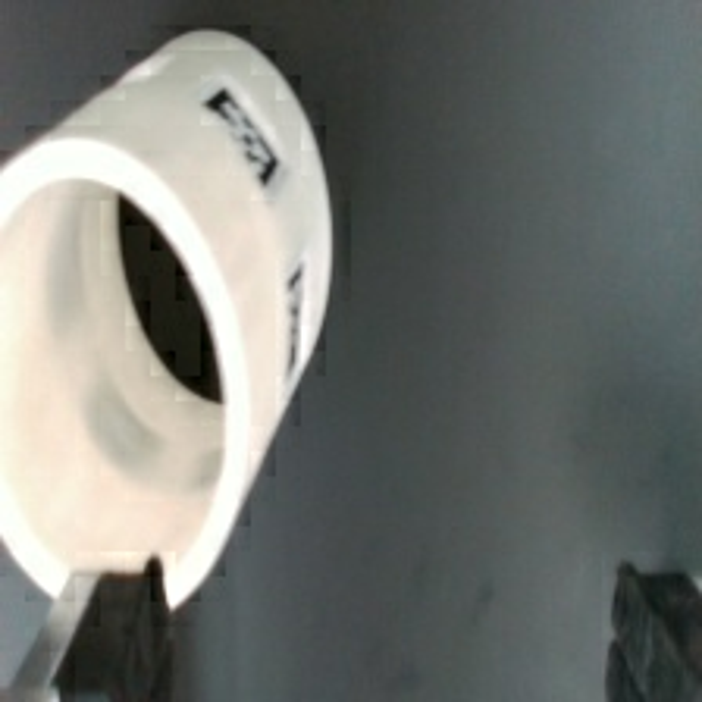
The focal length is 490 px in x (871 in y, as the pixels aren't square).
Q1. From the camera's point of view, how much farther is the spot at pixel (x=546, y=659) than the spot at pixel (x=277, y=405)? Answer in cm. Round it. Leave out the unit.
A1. 10

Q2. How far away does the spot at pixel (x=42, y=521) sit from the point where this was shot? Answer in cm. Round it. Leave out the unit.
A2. 12

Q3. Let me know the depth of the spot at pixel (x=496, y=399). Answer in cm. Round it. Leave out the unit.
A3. 21

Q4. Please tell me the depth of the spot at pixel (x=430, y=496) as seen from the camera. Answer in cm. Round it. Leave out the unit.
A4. 22

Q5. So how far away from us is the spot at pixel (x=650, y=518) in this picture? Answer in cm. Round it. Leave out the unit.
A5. 22

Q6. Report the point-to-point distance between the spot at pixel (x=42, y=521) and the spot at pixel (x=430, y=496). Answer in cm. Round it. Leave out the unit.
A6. 15

